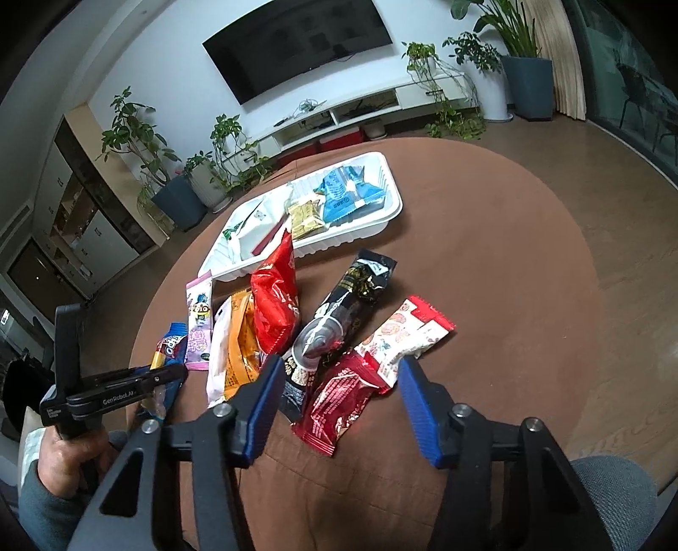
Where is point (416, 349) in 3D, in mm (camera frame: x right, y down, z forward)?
(50, 37, 162)

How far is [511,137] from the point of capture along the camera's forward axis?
113.9cm

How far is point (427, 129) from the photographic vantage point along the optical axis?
150.4 centimetres

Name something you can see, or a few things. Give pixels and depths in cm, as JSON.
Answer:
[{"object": "dark red packet", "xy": [339, 407], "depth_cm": 15.2}, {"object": "white ribbed plastic tray", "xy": [391, 208], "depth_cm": 24.3}]

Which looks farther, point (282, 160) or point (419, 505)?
point (282, 160)

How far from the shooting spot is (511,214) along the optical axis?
0.207 m

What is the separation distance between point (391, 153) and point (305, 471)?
0.448 m

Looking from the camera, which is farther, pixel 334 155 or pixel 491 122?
pixel 491 122

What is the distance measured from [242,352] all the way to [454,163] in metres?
0.342

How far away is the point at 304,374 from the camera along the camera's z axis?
0.156 meters

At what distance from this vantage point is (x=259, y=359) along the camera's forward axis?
200 mm

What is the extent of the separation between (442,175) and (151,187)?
8.807 ft

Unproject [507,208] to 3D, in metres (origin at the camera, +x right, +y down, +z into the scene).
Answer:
(0.169, -0.086, 0.213)

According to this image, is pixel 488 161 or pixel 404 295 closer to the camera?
pixel 404 295

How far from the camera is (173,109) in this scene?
1.463 metres

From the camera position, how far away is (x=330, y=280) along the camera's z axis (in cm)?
24.7

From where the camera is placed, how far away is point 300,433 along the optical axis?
0.497 ft
